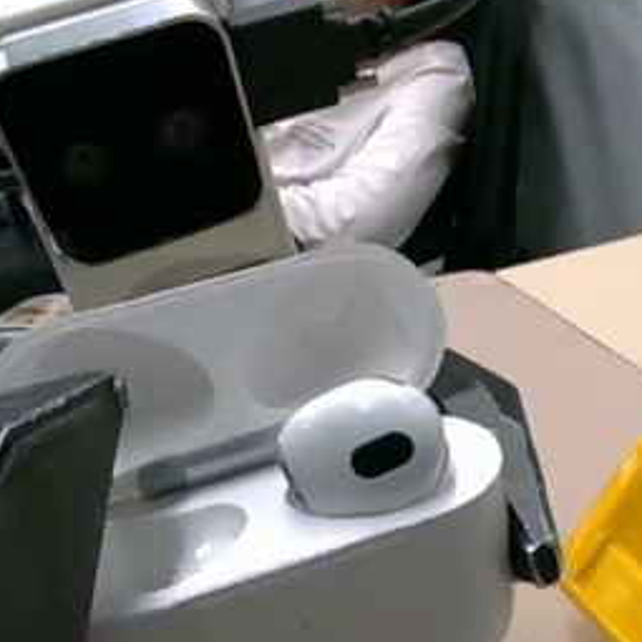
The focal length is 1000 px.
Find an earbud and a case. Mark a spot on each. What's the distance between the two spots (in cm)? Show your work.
Earbud: pixel (363, 449), depth ~ 12.2 cm
Case: pixel (263, 630), depth ~ 11.4 cm
Gap across the image ~ 2.3 cm
Depth gap = 12.2 - 11.4 = 0.8 cm
Distance = sqrt(gap across the image**2 + depth gap**2) = sqrt(2.3**2 + 0.8**2) = 2.4 cm
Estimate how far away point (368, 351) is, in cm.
16.1
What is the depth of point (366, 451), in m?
0.122
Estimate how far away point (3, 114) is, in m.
0.156
